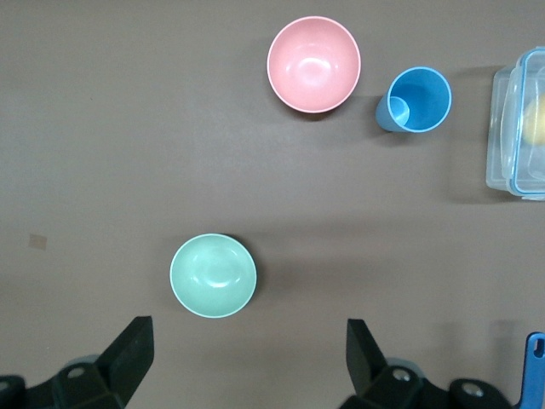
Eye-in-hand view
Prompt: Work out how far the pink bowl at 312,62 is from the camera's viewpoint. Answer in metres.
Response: 0.518 m

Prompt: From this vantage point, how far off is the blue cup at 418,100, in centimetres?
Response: 49.9 cm

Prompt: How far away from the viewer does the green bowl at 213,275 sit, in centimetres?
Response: 55.8 cm

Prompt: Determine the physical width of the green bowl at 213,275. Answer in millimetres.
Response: 137 mm

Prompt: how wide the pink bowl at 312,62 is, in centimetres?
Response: 14.0 cm

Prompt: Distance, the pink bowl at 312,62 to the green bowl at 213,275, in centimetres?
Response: 38.3 cm

